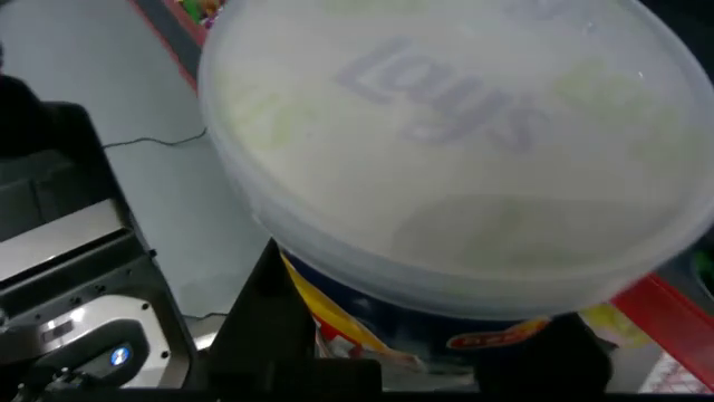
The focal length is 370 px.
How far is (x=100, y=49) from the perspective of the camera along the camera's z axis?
5.766ft

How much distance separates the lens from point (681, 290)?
252 mm

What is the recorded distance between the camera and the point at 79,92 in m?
1.626

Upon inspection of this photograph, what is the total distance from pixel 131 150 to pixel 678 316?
168.1 cm

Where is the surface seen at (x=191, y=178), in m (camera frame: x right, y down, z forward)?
(-0.624, -0.090, 1.380)

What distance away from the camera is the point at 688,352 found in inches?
10.30

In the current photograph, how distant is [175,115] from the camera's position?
5.153 feet

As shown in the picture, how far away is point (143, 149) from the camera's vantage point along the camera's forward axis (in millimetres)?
1465

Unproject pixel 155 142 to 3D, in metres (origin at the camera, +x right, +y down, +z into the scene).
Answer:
(-0.815, -0.241, 1.479)

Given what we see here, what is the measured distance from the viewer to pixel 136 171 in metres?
1.413

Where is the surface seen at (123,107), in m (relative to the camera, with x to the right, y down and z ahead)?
(-1.022, -0.412, 1.595)

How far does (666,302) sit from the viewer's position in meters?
0.260

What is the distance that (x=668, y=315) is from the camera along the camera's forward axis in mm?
262
